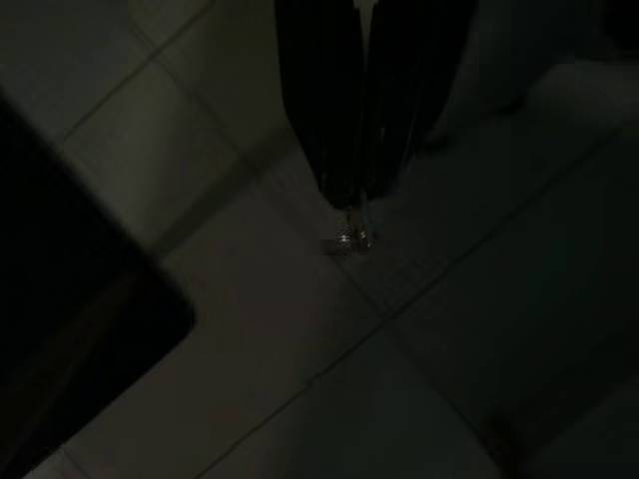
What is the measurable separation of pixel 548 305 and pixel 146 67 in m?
1.02

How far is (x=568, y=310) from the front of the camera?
0.85 meters

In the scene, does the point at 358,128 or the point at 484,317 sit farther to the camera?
the point at 484,317

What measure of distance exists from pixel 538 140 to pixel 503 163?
9.6cm

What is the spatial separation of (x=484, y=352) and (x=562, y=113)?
554mm

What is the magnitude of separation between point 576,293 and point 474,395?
0.30 m

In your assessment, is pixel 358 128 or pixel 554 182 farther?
pixel 554 182

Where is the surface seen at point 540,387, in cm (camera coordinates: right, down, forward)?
(46.3, 32.1, 84.4)

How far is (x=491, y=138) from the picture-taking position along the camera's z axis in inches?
35.00

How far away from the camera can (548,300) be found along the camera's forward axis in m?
0.85

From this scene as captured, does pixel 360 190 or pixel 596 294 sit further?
pixel 596 294

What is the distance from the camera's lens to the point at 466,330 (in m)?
0.85

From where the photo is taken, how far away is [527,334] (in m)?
0.85

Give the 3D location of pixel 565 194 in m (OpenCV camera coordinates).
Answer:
(0.532, -0.088, 0.871)

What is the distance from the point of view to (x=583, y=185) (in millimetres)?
871

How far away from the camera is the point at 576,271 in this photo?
2.809 ft

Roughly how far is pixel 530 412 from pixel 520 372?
8.3cm

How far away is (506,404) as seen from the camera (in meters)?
0.84

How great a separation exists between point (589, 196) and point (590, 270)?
16.1 cm

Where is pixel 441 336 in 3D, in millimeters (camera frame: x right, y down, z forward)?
(257, 215, 851)

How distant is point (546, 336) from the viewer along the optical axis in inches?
33.51
